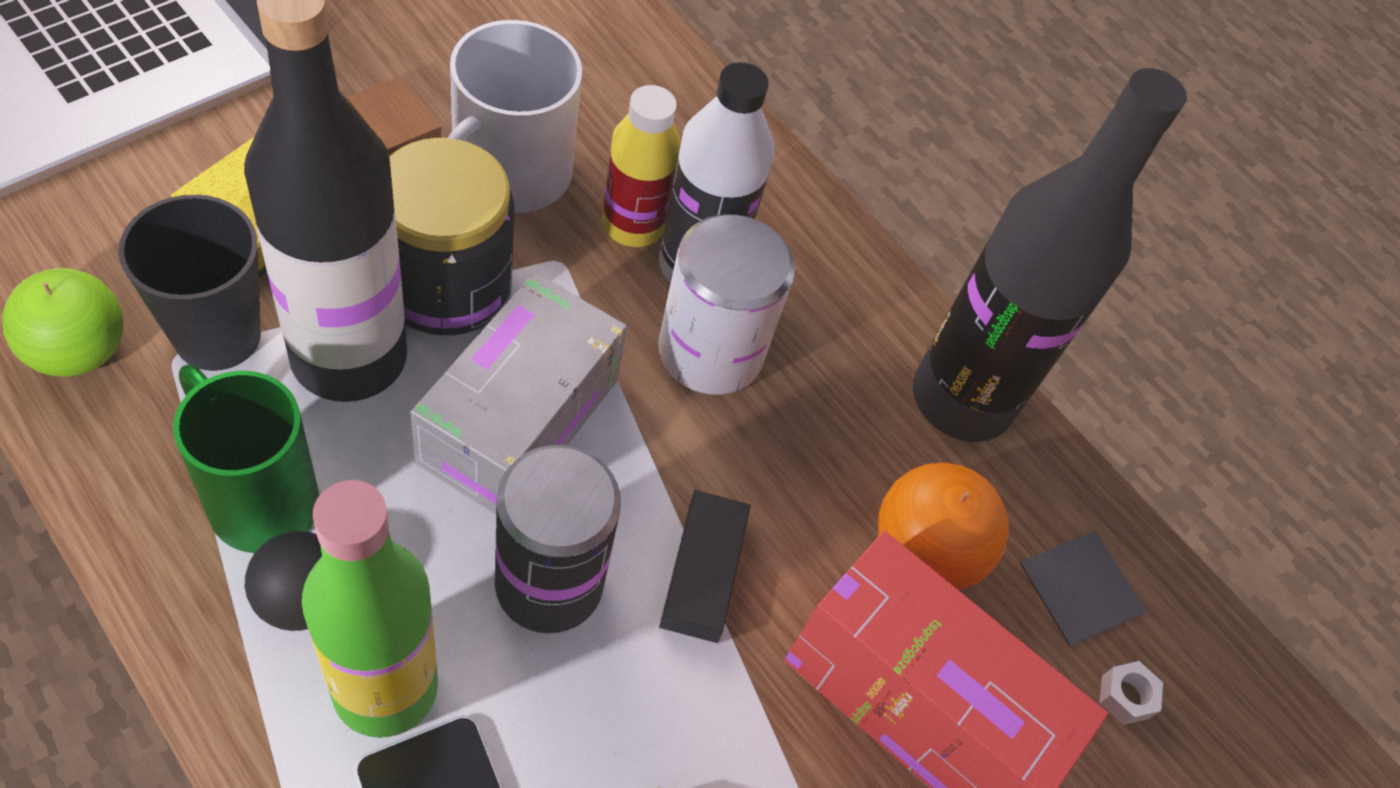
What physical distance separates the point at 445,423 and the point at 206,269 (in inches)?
8.08

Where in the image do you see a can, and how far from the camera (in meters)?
(554, 537), 0.659 meters

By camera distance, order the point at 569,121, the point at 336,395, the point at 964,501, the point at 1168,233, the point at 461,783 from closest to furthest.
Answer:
1. the point at 461,783
2. the point at 964,501
3. the point at 336,395
4. the point at 569,121
5. the point at 1168,233

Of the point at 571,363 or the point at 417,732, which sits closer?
the point at 417,732

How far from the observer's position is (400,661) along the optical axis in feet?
2.038

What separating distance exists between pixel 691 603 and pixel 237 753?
267 millimetres

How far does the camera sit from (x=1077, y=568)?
833 mm

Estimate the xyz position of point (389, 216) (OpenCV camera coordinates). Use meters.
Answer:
(-0.173, -0.099, 0.704)

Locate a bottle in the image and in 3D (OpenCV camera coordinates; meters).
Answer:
[369, 615], at (-0.151, 0.101, 0.580)

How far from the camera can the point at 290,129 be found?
0.632 meters

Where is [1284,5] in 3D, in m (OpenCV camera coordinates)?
(1.238, -0.823, 2.684)

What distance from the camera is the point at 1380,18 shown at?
2.709 m

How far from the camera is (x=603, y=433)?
835mm

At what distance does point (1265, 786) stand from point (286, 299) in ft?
2.157

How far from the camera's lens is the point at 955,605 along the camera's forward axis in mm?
706

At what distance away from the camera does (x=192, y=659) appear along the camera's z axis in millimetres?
721

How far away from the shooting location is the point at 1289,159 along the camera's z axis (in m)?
2.441

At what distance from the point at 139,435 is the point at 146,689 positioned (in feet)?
0.539

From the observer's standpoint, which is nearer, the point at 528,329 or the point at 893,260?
the point at 528,329
